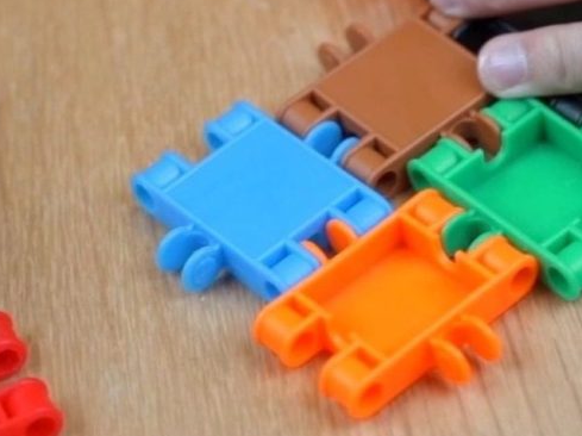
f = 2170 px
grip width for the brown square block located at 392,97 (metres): 0.036
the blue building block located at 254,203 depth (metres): 0.391
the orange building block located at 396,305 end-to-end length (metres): 0.047
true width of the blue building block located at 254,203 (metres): 0.039
